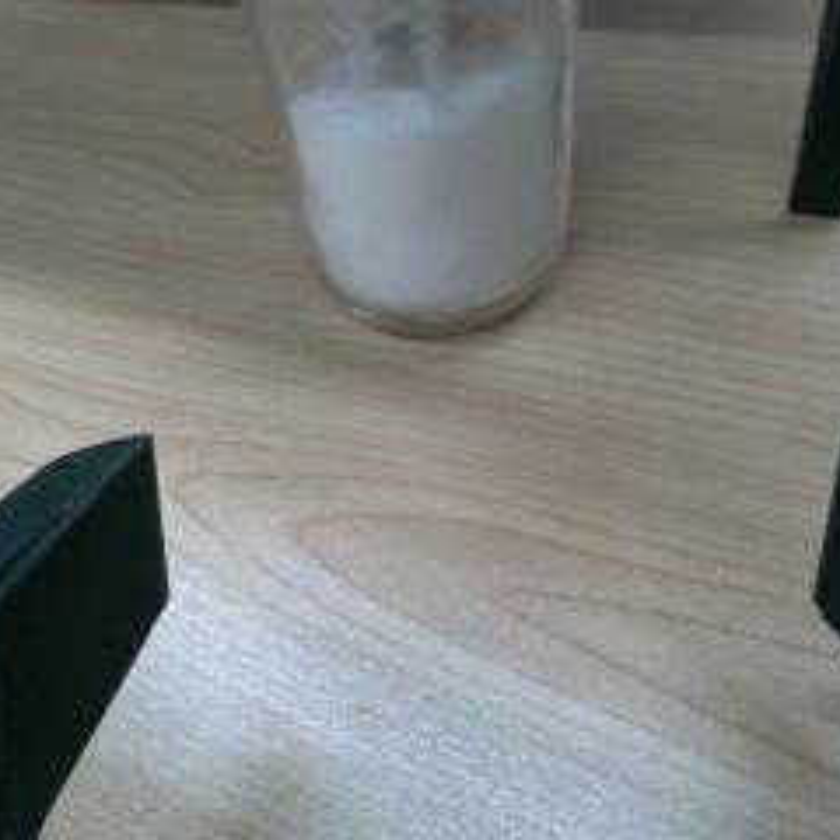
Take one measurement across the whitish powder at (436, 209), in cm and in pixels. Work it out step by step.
Real size ≈ 6.1 cm
Opposite edges: (424, 93), (447, 312)
Size in pixels = √((447 − 424)² + (312 − 93)²) = 220 px
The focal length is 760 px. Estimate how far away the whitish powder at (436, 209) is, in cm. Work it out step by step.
Depth = focal length × real size / size in pixels = 760 × 6.1 / 220 = 21.1 cm
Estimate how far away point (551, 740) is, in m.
0.15
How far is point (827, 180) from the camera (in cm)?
24.5
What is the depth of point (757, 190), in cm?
26.7
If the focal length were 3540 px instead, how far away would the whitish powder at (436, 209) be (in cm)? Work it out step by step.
Depth = focal length × real size / size in pixels = 3540 × 6.1 / 220 = 98.2 cm
